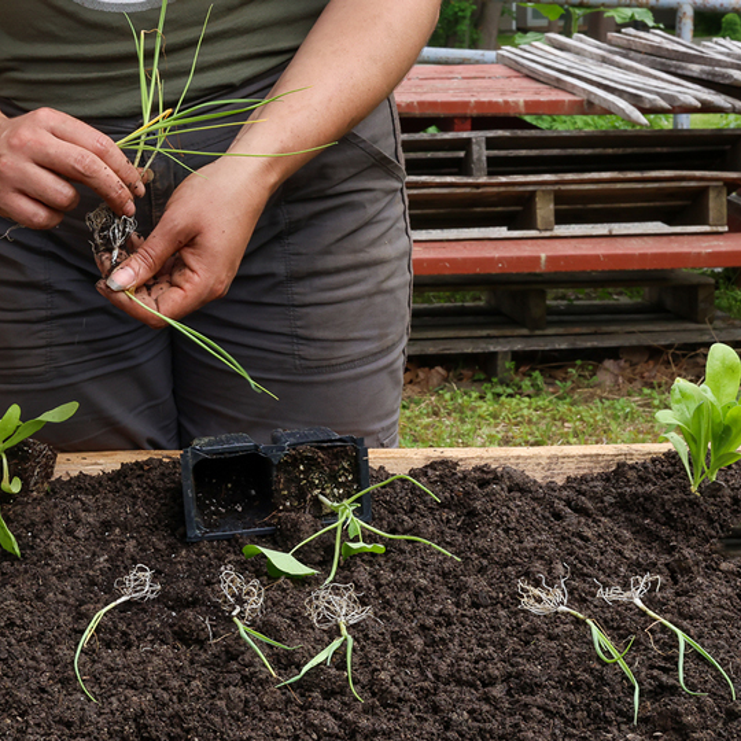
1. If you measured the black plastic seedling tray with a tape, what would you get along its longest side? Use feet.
approximately 0.5 ft
